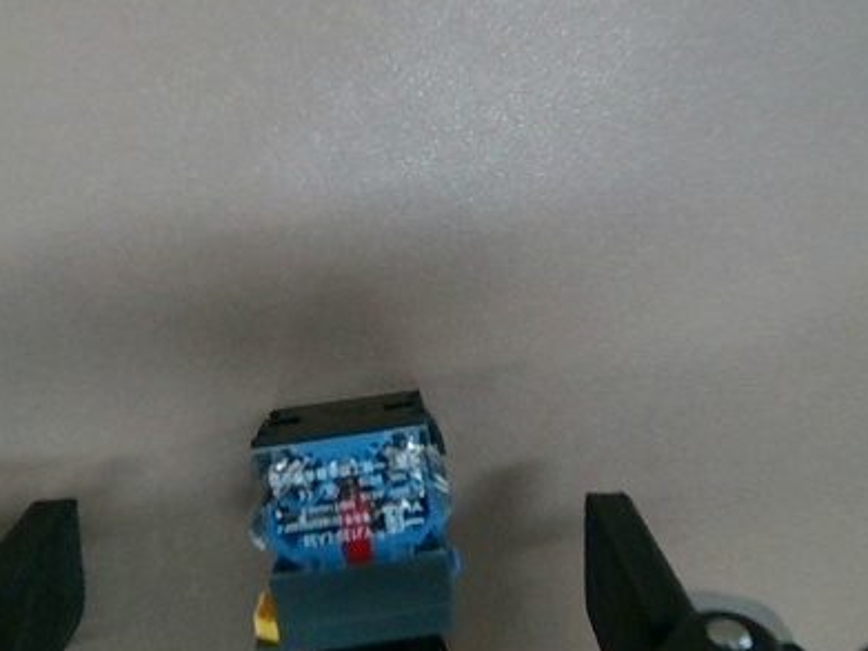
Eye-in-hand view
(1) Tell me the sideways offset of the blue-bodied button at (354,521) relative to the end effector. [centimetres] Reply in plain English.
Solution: The lateral offset of the blue-bodied button at (354,521) from the gripper fingertips is 0.4 centimetres to the right.
